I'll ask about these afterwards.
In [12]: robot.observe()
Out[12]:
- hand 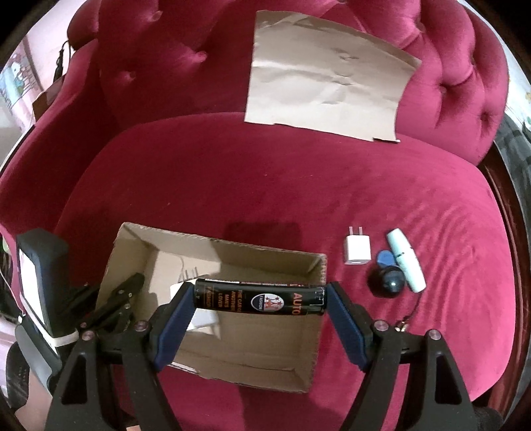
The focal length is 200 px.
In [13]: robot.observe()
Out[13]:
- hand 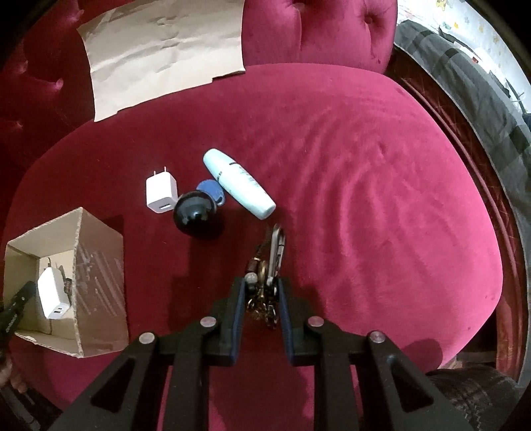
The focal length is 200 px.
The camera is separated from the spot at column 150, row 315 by 0.155 m.
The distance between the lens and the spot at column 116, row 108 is 0.258 m.
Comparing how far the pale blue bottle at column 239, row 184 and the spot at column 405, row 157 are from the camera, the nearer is the pale blue bottle at column 239, row 184.
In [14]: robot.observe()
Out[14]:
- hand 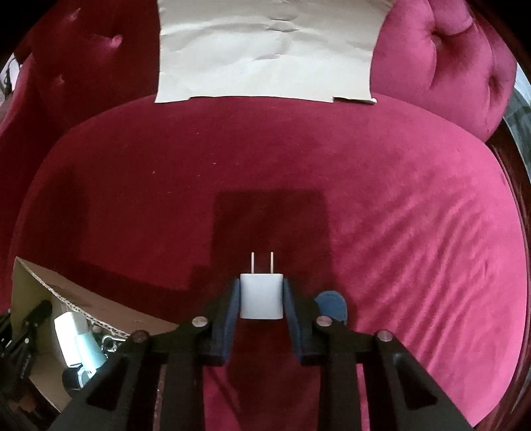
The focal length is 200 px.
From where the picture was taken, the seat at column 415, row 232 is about 0.148 m away.
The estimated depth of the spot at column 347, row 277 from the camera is 0.142 m.
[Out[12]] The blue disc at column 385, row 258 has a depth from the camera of 0.223 m.
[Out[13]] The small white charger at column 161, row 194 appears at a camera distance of 0.172 m.
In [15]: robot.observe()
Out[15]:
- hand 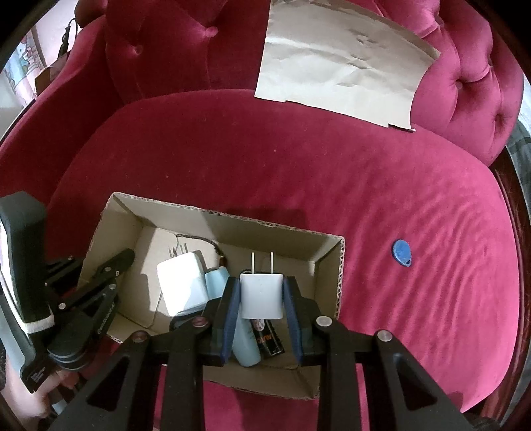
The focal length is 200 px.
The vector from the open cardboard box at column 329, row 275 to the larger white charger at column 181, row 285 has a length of 0.124 m.
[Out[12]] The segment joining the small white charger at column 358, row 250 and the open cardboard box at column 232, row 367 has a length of 0.184 m.
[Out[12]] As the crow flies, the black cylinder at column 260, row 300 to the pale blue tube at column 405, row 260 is 0.205 m.
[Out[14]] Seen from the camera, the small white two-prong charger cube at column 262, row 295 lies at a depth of 0.121 m.
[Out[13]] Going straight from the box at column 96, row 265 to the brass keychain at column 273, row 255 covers 0.145 m.
